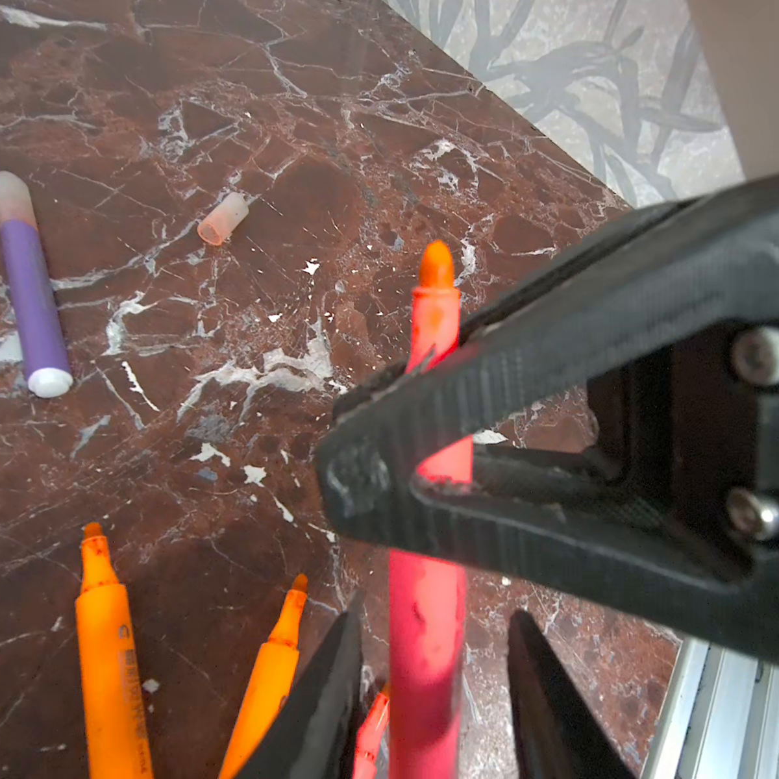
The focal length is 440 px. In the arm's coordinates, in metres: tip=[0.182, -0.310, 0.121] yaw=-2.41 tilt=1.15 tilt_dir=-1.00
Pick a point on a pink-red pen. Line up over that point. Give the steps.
Pink-red pen: at (432, 647)
Going straight down, the gripper lands at: (431, 640)
Error right in the image: about -0.005 m
Error up in the image: about -0.003 m
Image right, in the arm's axes = (cos(yaw), sin(yaw)) = (cos(-2.41), sin(-2.41)) = (-0.744, -0.668)
Image up, in the arm's axes = (-sin(yaw), cos(yaw)) = (0.668, -0.744)
Move = error right * image right + error up * image up = -0.005 * (-0.744, -0.668) + (-0.003) * (0.668, -0.744) = (0.002, 0.006) m
New position = tip + move = (0.182, -0.310) + (0.002, 0.006) = (0.184, -0.304) m
Length of the move = sqrt(0.002^2 + 0.006^2) = 0.006 m
Lined up already (within 0.02 m)? 0.006 < 0.02, so yes
